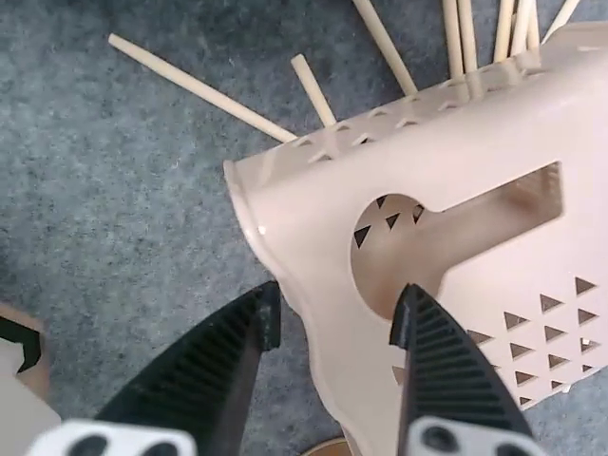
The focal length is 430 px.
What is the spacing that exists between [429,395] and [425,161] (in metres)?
0.069

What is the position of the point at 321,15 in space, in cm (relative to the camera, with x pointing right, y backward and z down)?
(1.1, -20.4, -9.8)

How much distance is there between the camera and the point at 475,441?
0.073 meters

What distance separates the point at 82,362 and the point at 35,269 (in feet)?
0.172

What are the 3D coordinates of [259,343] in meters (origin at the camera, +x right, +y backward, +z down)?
(-0.011, -0.117, 0.032)

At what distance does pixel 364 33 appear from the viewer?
213mm

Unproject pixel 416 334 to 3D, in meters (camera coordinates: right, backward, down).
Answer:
(0.029, -0.106, 0.027)

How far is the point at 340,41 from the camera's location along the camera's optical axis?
8.26 inches

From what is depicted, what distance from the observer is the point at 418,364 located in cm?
9.6

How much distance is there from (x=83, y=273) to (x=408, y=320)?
15.9cm

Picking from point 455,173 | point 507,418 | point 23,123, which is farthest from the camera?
point 23,123

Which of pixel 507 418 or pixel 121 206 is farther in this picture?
pixel 121 206

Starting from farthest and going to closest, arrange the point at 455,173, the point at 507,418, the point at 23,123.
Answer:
the point at 23,123 → the point at 455,173 → the point at 507,418

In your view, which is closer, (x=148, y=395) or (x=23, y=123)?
(x=148, y=395)

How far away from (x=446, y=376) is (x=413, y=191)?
5.8 cm

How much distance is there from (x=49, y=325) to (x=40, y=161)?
3.06 inches

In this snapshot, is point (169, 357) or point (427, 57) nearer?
point (169, 357)

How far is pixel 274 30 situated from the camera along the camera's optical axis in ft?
0.653

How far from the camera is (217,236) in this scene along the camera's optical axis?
0.216m

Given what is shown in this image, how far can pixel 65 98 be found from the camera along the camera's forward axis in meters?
0.181

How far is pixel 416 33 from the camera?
0.218 metres

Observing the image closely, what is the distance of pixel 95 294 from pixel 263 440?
0.455 feet

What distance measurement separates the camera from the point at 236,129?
0.205m
